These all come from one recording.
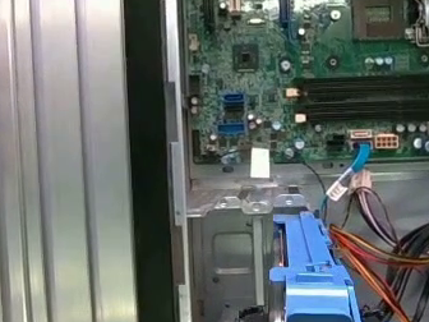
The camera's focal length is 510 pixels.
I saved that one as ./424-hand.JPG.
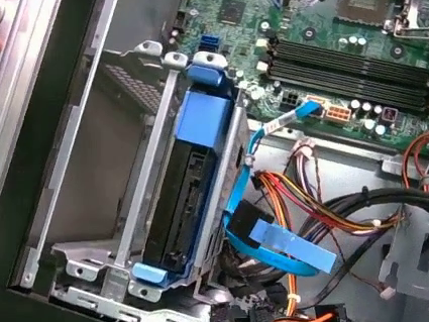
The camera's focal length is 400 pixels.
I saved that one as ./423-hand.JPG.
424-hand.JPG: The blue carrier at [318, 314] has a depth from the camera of 12.4 cm.
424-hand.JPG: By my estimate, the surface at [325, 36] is 40.0 cm from the camera.
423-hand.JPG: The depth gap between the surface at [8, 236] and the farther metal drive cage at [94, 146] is 8.6 cm.
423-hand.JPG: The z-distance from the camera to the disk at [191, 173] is 21.0 cm.
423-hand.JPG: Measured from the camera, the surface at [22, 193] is 19.9 cm away.
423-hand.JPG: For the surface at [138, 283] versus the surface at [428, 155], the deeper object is the surface at [428, 155].
